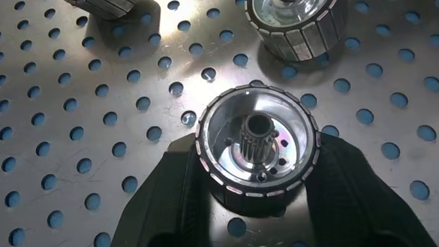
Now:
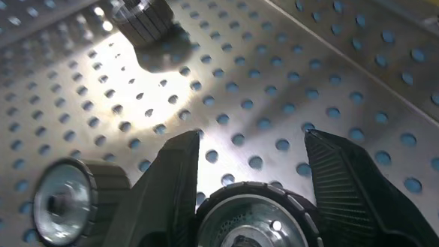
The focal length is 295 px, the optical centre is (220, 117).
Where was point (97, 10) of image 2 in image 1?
out of view
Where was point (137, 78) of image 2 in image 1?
out of view
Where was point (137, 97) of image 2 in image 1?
out of view
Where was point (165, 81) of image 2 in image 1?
out of view
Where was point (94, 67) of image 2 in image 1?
out of view
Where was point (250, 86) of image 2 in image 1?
out of view
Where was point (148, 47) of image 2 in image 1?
out of view
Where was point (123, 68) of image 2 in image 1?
out of view
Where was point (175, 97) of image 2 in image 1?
out of view
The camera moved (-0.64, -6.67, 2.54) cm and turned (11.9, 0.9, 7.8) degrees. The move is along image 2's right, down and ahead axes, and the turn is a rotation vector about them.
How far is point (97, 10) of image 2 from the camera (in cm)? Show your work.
Match in image 1: out of view, so can't triangulate
Estimated depth: about 23.1 cm
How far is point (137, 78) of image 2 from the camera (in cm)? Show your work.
Match in image 1: out of view, so can't triangulate
Estimated depth: about 18.2 cm
